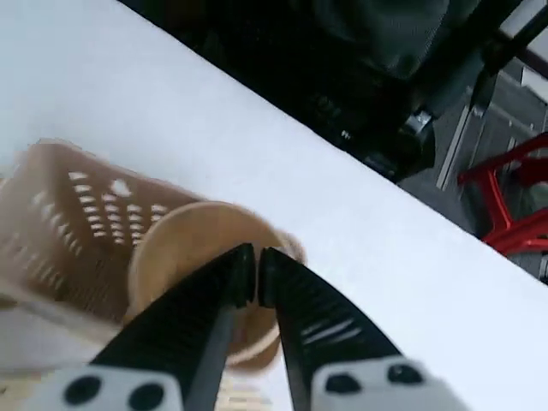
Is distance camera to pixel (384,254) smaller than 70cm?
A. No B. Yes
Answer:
B
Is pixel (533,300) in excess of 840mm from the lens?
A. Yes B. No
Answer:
B
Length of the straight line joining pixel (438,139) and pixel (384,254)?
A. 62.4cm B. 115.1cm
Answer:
B
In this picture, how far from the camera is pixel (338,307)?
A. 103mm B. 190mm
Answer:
A
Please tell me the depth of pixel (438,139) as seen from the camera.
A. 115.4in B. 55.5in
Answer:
B
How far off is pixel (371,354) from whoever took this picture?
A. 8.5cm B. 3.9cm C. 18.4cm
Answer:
A
